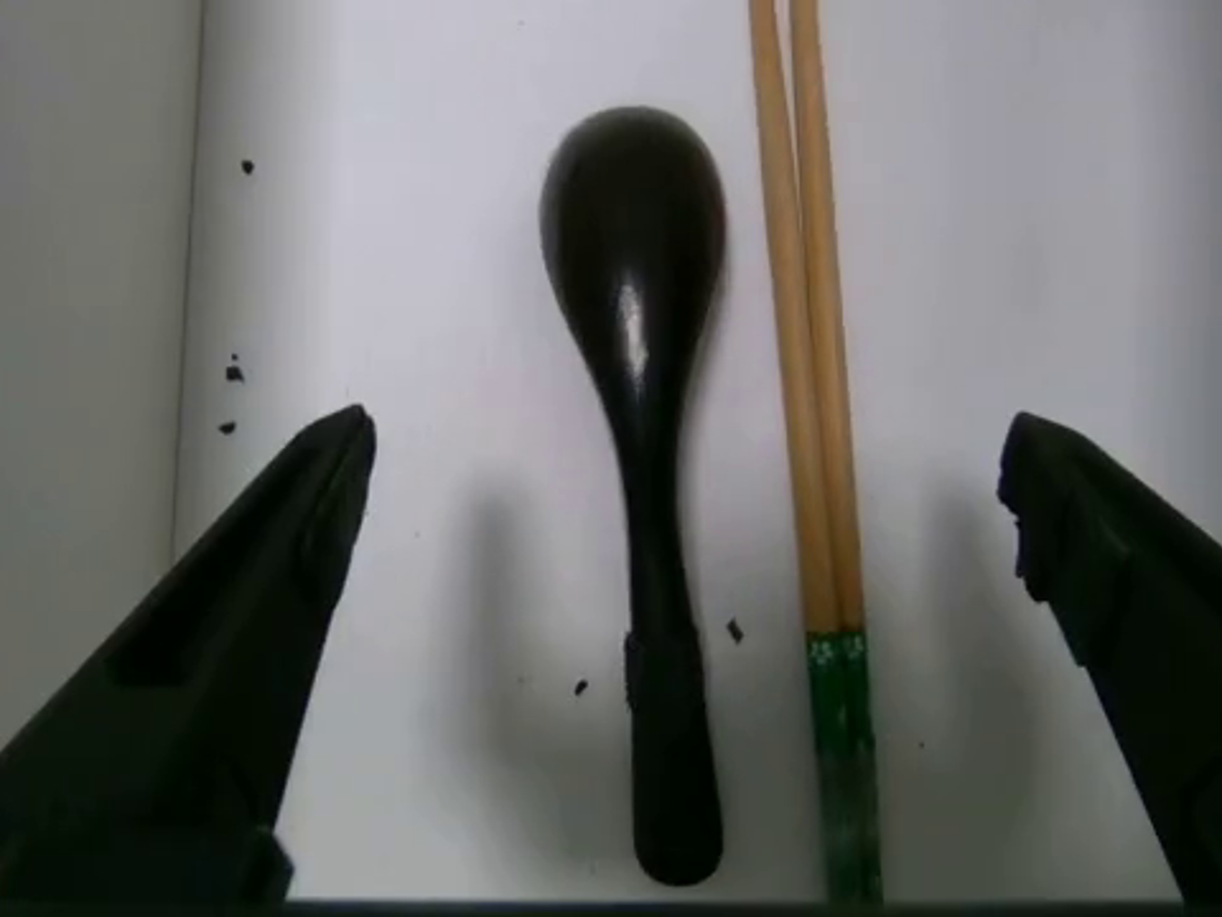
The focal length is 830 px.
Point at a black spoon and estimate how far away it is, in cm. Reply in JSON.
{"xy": [645, 459], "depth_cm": 16.7}
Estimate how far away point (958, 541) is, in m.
0.178
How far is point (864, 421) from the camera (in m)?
0.181
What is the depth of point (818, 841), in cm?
18.2
